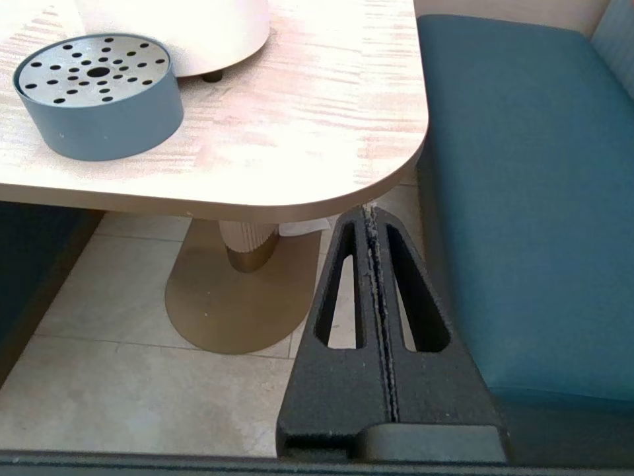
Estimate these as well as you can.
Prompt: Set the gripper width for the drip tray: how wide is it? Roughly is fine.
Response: 113 mm

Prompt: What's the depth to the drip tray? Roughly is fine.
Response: 322 mm

